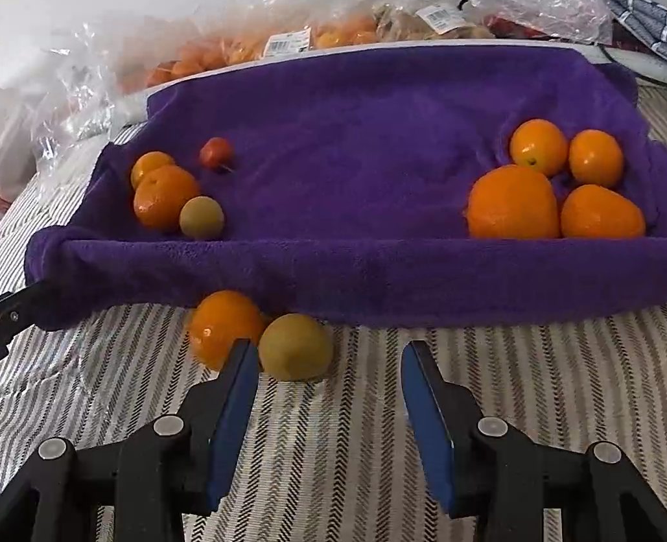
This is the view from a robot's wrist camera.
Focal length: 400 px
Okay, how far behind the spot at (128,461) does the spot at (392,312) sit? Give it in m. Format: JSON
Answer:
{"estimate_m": 0.092}
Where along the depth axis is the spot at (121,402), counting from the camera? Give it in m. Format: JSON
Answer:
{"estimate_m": 0.161}
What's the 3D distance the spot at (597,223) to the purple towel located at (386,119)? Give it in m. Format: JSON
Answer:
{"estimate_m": 0.163}
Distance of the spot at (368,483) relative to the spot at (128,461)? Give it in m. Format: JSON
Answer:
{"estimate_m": 0.086}
